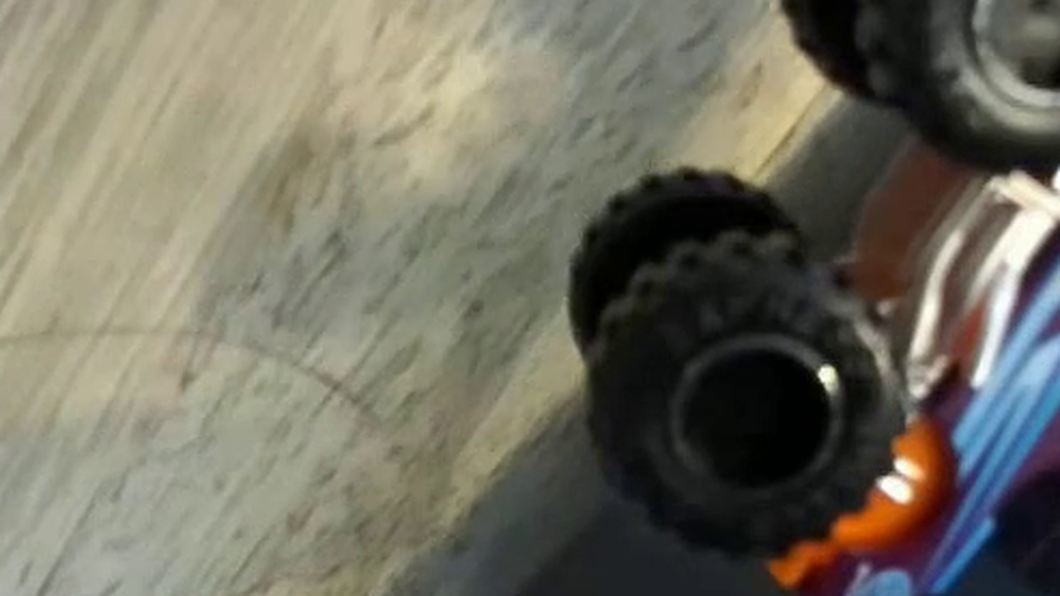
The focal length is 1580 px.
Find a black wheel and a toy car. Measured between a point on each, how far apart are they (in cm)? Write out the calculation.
Black wheel: pixel (749, 416), depth ≈ 13.5 cm
Toy car: pixel (835, 405), depth ≈ 13.3 cm
Difference across the image ≈ 0.7 cm
Depth difference = 13.5 − 13.3 = 0.2 cm
Total distance = √(difference across the image² + depth difference²) = √(0.7² + 0.2²) = 0.7 cm
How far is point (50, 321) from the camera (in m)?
0.172
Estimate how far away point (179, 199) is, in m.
0.170
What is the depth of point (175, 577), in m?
0.214
